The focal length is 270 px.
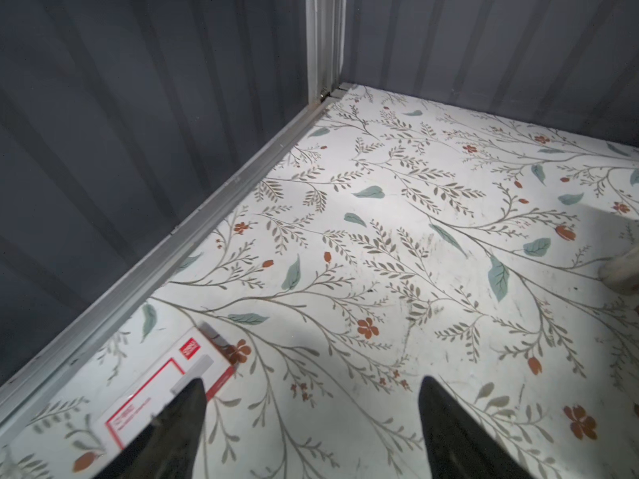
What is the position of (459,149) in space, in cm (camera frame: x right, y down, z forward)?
(16.3, -9.8, 32.0)

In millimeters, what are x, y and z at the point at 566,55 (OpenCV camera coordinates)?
(295, -207, 331)

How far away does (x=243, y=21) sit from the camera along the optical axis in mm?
298

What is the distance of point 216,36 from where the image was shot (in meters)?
0.274

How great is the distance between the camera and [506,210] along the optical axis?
261 mm

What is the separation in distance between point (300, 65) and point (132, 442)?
1.536 feet

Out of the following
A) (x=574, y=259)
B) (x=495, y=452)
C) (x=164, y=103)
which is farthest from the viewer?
(x=164, y=103)

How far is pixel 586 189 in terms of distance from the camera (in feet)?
0.916

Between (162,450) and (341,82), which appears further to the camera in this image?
(341,82)

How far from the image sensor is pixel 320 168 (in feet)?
0.978

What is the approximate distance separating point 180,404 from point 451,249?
0.221m

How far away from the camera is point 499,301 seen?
20.5cm

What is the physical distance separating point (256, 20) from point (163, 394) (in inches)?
14.24

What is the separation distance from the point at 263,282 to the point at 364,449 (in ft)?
0.396

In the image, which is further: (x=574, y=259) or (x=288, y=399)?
(x=574, y=259)

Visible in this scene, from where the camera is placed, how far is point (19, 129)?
6.67 inches

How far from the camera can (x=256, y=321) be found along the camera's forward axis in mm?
194
